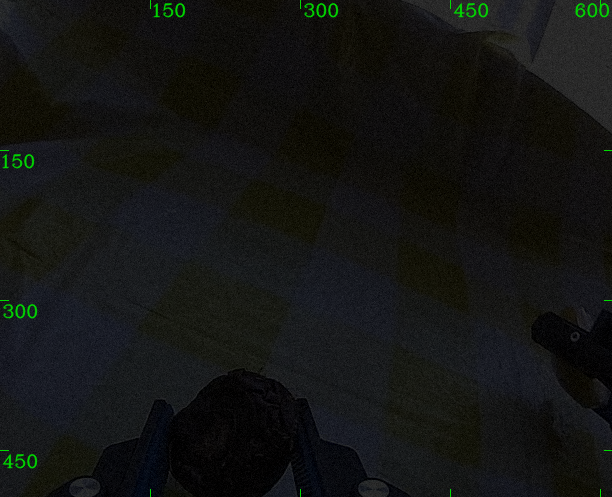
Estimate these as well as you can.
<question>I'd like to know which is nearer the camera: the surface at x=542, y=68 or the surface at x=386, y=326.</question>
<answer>surface at x=386, y=326</answer>
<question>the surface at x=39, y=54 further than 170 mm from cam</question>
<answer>yes</answer>
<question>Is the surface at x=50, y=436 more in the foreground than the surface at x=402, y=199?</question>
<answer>yes</answer>
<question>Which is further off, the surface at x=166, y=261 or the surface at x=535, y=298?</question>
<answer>surface at x=535, y=298</answer>
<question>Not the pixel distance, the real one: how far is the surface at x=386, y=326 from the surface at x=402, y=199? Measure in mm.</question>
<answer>170</answer>
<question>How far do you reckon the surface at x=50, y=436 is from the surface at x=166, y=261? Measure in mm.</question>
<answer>110</answer>
